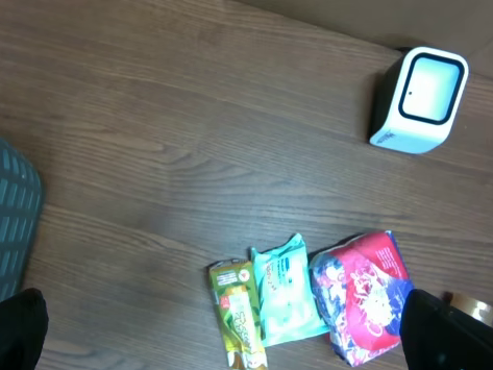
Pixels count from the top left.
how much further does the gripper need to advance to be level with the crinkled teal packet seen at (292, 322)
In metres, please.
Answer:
0.242
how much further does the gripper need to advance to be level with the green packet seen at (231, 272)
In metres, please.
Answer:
0.262
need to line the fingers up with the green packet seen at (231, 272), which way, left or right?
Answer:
right
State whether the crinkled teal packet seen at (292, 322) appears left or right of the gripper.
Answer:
right
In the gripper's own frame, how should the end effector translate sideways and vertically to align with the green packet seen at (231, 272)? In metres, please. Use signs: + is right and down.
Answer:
(0.017, 0.207)
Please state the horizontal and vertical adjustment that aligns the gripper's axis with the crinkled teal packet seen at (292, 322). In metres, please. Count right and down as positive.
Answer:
(0.095, 0.271)
